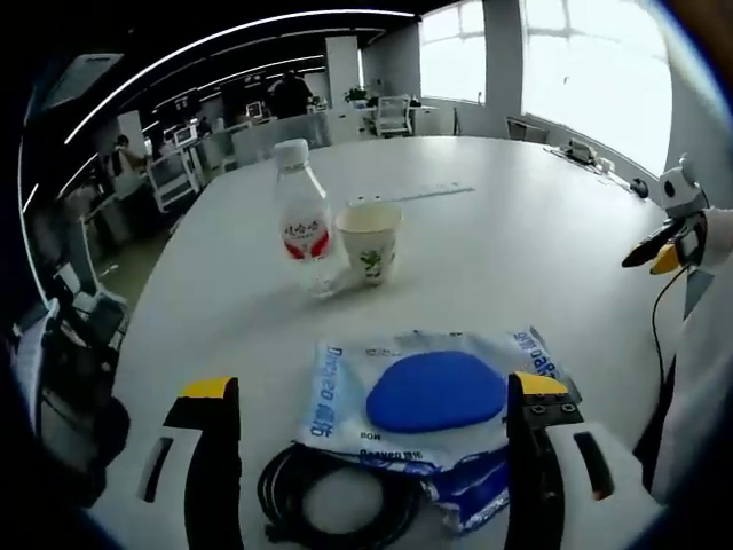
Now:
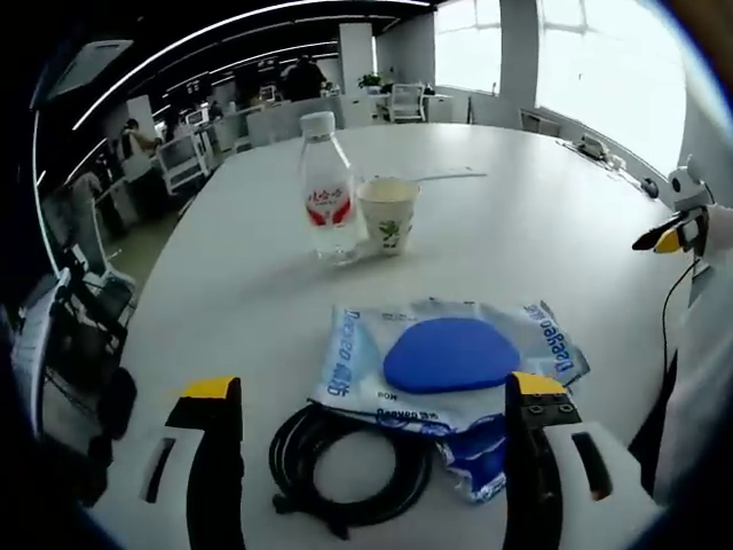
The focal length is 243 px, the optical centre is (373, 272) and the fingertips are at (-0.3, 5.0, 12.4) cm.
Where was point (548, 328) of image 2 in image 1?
[538, 358]
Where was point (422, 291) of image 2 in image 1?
[407, 323]
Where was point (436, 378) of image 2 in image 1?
[421, 417]
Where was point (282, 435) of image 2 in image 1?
[269, 473]
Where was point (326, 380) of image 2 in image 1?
[308, 421]
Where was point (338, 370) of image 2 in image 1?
[320, 411]
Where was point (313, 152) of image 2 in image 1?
[287, 183]
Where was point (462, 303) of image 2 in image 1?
[448, 334]
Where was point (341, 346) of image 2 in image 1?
[323, 386]
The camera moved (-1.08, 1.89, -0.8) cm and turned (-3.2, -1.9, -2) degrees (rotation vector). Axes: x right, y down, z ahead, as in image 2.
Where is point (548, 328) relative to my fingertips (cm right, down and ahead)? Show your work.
In image 1: (538, 358)
Lens distortion: too large to triangulate
Depth by eye ≈ 17.0 cm
Right of the camera ≈ 15.5 cm
Down from the camera ≈ 5.0 cm
Offset = (right, down, depth) - fingertips = (15.5, 5.0, 17.0) - (-0.3, 5.0, 12.4) = (15.8, 0.0, 4.6) cm
Is that point where the fingertips would close? no
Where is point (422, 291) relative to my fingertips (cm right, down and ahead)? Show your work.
In image 1: (407, 323)
Lens distortion: small
Without the rotation = (407, 323) rotated by (3.2, 1.9, 2) degrees = (413, 310)
Disparity in y = 310 - 291 = 19 px
Pixels from centre = 310 - 272 = 38 px
Depth = (focal length * move down - pixels from centre * move ahead) / disparity = (243 * 1.89 - 38 * (-0.8)) / 19 = (459.27 - (-30.4)) / 19 = 489.67 / 19 = 25.8 cm
Right of the camera = (x - centre x) * depth / focal length = (422 - 373) * 25.8 / 243 = 5.2 cm
Down from the camera = (y - centre y) * depth / focal length = (291 - 272) * 25.8 / 243 = 2.0 cm
Offset = (right, down, depth) - fingertips = (5.2, 2.0, 25.8) - (-0.3, 5.0, 12.4) = (5.5, -3.0, 13.4) cm
Is that point where the fingertips would close? no
